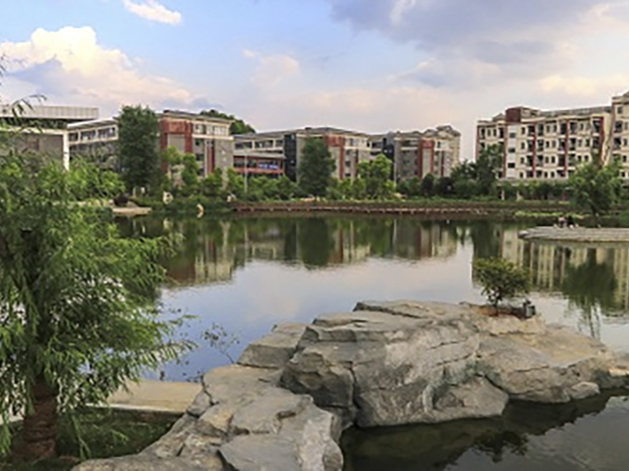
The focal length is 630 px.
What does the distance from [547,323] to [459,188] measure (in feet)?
173

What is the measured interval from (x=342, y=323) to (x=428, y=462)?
85.9 inches

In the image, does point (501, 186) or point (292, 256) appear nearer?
point (292, 256)

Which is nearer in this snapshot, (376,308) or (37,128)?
(37,128)

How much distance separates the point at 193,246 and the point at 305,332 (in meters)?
20.6

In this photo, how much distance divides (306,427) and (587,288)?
14.0 metres

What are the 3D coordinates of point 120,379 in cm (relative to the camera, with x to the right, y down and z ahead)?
(-179, 133, 590)

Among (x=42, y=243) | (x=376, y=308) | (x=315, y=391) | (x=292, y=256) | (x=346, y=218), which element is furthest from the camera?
(x=346, y=218)

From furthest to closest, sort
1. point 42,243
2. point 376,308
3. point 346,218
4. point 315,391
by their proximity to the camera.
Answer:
point 346,218, point 376,308, point 315,391, point 42,243

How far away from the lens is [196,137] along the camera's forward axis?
65.2m

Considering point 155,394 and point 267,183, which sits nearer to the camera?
point 155,394

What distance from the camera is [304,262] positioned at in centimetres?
2311

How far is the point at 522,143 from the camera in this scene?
222 ft

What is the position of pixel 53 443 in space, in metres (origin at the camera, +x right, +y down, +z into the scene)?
(-2.36, 1.88, 5.80)

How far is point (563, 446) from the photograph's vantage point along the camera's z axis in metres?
7.34

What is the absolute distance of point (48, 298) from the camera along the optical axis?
5479mm

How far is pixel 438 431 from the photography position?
25.2ft

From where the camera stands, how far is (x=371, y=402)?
7512mm

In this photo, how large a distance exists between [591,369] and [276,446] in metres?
5.83

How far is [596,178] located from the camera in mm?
36706

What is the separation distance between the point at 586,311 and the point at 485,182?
4987cm

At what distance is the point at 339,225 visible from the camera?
41.5 m

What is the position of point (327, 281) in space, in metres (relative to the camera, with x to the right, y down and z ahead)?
(0.39, 1.36, 18.82)
